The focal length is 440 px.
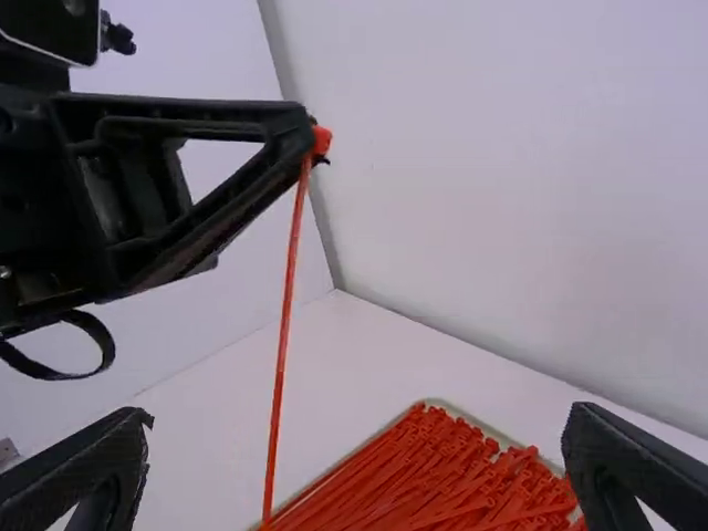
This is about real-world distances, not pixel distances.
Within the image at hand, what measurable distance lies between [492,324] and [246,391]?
1.327 ft

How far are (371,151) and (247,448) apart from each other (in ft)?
1.641

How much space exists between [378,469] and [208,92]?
64.9 centimetres

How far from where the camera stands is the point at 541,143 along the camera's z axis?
500 millimetres

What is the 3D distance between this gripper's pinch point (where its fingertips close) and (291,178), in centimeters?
8.5

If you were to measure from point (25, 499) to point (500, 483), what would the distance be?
0.454 metres

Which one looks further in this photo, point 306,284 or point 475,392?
point 306,284

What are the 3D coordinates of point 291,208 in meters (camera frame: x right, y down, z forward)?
(-0.129, -0.125, 0.878)

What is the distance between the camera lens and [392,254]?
0.805 meters

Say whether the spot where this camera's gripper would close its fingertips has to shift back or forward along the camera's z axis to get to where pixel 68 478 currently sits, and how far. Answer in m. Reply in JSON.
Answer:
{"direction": "back", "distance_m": 0.025}

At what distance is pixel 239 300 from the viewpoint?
0.846m

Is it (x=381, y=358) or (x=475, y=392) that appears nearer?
(x=475, y=392)

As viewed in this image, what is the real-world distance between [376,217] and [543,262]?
32.7 centimetres

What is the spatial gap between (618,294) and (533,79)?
263mm

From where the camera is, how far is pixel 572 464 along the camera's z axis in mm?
92

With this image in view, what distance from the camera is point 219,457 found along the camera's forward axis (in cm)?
57.6

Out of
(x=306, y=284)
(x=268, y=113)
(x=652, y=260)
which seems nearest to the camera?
(x=268, y=113)

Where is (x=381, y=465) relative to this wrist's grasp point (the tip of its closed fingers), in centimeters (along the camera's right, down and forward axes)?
(2.8, 18.6, 39.6)

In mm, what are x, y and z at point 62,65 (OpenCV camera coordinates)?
(-109, -76, 159)

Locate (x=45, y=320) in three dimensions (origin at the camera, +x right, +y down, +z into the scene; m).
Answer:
(-0.097, 0.016, 0.135)

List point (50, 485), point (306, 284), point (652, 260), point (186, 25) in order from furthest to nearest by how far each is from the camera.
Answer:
1. point (306, 284)
2. point (186, 25)
3. point (652, 260)
4. point (50, 485)

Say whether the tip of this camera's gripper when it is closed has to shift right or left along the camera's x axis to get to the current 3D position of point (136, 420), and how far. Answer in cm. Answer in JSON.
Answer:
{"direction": "left", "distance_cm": 4.7}

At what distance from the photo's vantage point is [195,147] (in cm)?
74.6

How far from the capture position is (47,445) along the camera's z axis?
693mm

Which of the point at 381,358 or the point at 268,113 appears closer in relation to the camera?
the point at 268,113

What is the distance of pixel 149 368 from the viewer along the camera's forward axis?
766mm

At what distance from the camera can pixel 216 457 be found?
0.577m
